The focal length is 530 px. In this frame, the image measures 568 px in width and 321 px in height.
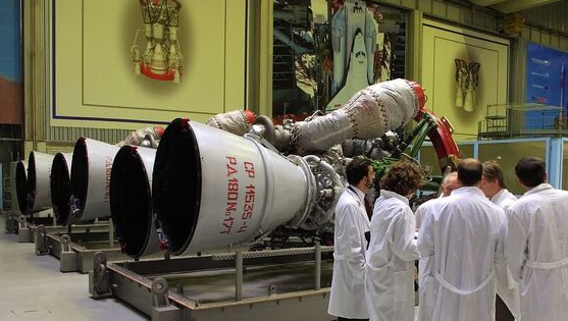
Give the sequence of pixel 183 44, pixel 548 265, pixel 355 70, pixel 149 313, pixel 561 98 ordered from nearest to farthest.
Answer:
pixel 548 265
pixel 149 313
pixel 183 44
pixel 355 70
pixel 561 98

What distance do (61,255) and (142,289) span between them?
2.73m

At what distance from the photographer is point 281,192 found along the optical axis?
4600 millimetres

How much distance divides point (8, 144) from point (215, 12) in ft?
21.5

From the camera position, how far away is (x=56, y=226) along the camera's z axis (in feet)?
30.6

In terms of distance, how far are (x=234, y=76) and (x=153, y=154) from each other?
10.5 meters

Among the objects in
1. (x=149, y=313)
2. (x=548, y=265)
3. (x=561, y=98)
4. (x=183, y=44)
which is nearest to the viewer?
(x=548, y=265)

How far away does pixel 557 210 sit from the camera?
3.03m

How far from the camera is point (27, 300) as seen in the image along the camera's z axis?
5.48m

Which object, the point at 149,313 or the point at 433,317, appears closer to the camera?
the point at 433,317

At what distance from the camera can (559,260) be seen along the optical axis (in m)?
3.03

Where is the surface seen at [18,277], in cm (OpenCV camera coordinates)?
(-330, 146, 661)

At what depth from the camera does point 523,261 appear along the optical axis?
10.0ft

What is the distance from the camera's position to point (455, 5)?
68.7 feet

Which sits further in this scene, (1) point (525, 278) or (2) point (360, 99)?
(2) point (360, 99)

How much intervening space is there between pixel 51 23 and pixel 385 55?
1114cm

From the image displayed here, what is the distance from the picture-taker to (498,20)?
74.3 feet

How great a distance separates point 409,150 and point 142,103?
28.9ft

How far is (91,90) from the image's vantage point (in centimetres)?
1320

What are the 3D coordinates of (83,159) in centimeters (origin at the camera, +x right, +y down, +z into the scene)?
(-263, -1, 694)

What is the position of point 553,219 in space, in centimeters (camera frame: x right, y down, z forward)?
(153, 34, 301)

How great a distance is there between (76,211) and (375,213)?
495 cm

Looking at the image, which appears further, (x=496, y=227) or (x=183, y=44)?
(x=183, y=44)
